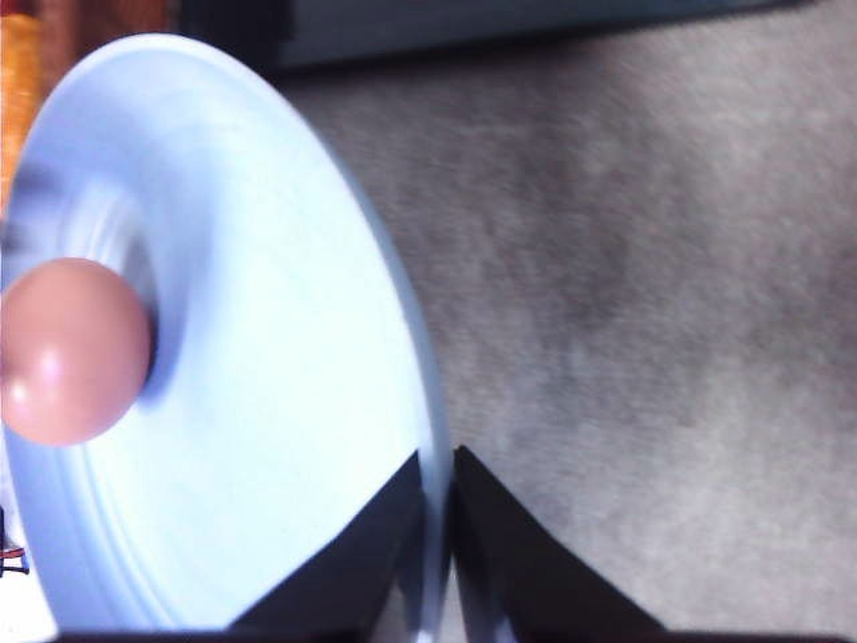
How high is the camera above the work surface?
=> 158 millimeters.
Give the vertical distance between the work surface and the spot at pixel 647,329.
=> 0 millimeters.
